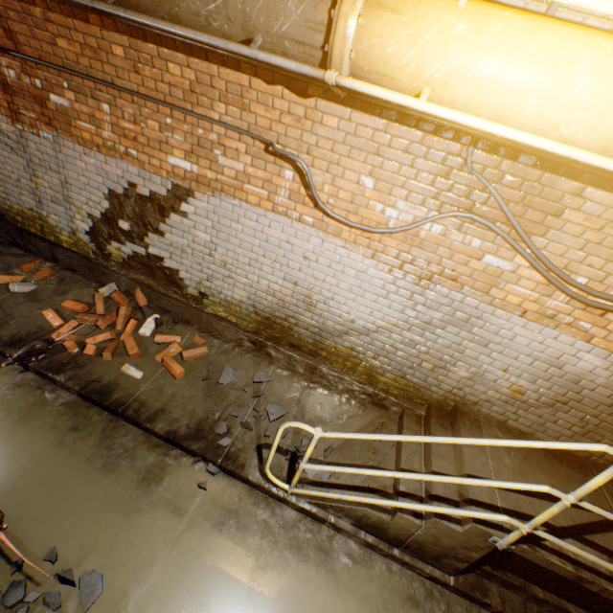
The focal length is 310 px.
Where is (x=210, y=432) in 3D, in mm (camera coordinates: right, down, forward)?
(-1084, 1419, 3453)

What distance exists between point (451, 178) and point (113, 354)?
4.23m

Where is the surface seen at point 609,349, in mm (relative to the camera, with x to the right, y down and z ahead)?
(2847, 400, 2879)

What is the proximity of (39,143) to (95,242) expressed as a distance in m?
1.31

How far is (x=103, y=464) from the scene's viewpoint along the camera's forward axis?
3.04 metres

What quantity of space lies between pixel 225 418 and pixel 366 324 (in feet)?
6.55

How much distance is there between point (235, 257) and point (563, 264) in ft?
10.8

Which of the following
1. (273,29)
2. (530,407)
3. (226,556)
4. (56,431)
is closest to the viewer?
(273,29)

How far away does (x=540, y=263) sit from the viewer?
2709 mm

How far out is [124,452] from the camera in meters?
3.17

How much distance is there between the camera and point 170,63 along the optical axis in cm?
282

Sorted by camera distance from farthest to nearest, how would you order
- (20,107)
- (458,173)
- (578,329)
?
(20,107)
(578,329)
(458,173)

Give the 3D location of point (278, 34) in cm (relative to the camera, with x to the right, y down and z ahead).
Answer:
(-16, -151, 170)

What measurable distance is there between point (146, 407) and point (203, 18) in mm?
3528

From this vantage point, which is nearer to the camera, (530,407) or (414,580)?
(414,580)

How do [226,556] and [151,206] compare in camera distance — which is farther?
[151,206]

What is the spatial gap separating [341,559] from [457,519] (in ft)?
3.78

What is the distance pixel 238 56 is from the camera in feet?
7.19

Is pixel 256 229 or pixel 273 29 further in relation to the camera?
pixel 256 229

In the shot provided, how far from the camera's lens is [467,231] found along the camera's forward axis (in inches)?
109

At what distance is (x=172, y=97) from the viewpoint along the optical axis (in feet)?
9.89

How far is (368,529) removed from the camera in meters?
3.02

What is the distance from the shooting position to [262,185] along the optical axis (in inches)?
126
